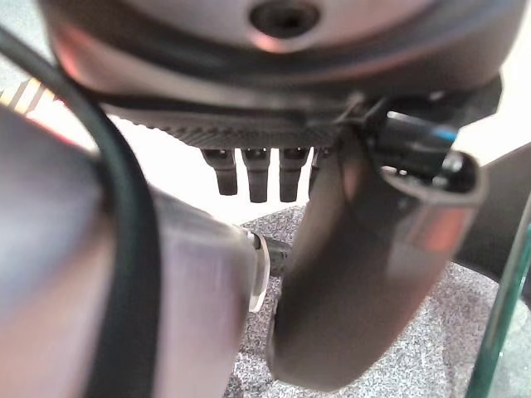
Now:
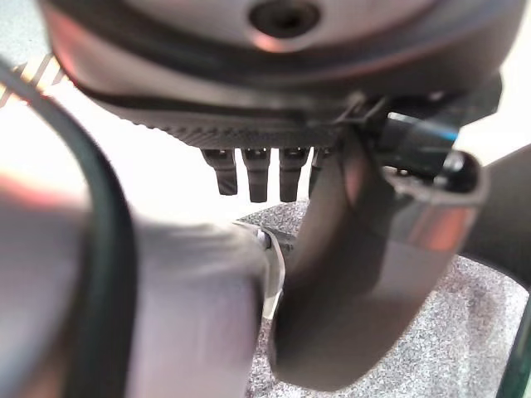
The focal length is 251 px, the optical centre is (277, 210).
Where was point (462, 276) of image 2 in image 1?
[455, 281]
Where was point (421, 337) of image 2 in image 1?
[416, 343]
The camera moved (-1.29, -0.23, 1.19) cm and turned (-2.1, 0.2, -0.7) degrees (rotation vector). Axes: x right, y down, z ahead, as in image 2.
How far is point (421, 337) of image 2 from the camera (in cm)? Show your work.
Same point in image 1: (416, 343)
Lens distortion: small
Without the rotation = (416, 343) rotated by (2.1, -0.2, 0.7) degrees = (411, 333)
Parallax in x = 411 − 421 = -10 px
Pixels from centre = 411 − 277 = 134 px
Depth = (focal length × move right − pixels from centre × move ahead) ÷ parallax = (251 × (-1.29) − 134 × 1.19) ÷ (-10) = (-323.79 − 159.46) ÷ (-10) = -483.25 ÷ (-10) = 48.3 cm
